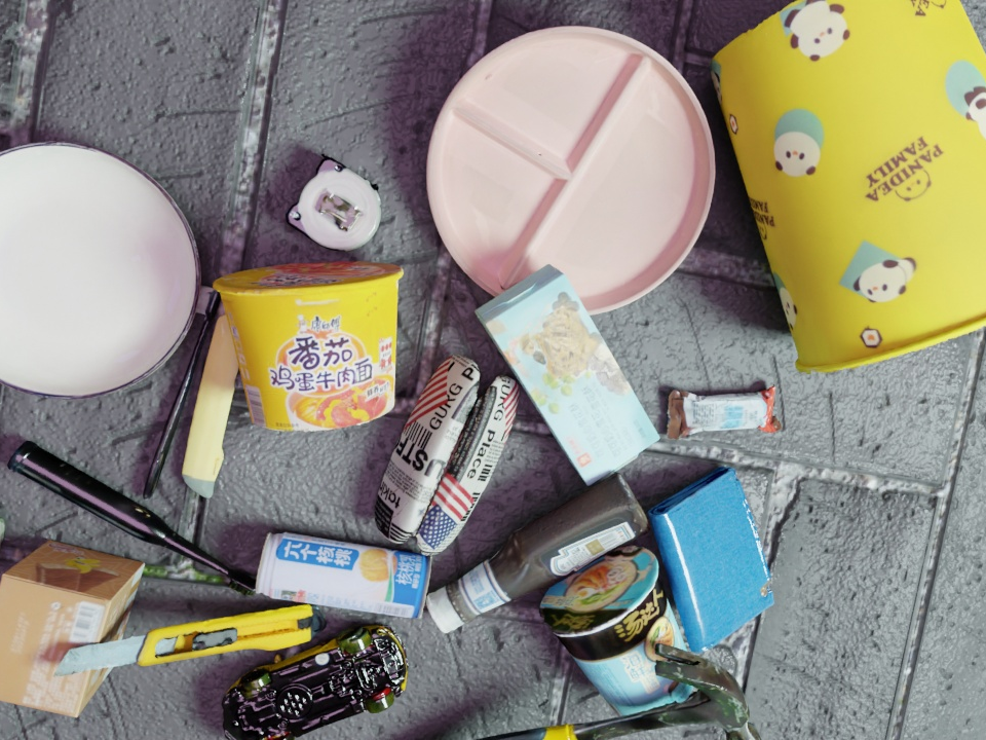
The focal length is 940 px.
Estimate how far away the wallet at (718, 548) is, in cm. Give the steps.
Edges: (689, 485), (737, 630)
Physical span ≈ 13.3 cm
Span in the image = √((737 − 689)² + (630 − 485)²) = 153 px
Depth = focal length × physical span / span in the image = 940 × 13.3 / 153 = 81.7 cm
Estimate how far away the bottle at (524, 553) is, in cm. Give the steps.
Edges: (432, 619), (635, 496)
Physical span ≈ 20.0 cm
Span in the image = √((635 − 432)² + (619 − 496)²) = 237 px
Depth = focal length × physical span / span in the image = 940 × 20.0 / 237 = 79.3 cm
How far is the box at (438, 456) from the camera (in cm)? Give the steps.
Edges: (477, 365), (391, 542)
Physical span ≈ 16.3 cm
Span in the image = √((477 − 391)² + (542 − 365)²) = 197 px
Depth = focal length × physical span / span in the image = 940 × 16.3 / 197 = 77.8 cm
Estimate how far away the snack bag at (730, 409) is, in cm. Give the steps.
Edges: (667, 414), (774, 410)
Physical span ≈ 9.4 cm
Span in the image = √((774 − 667)² + (414 − 410)²) = 107 px
Depth = focal length × physical span / span in the image = 940 × 9.4 / 107 = 82.6 cm
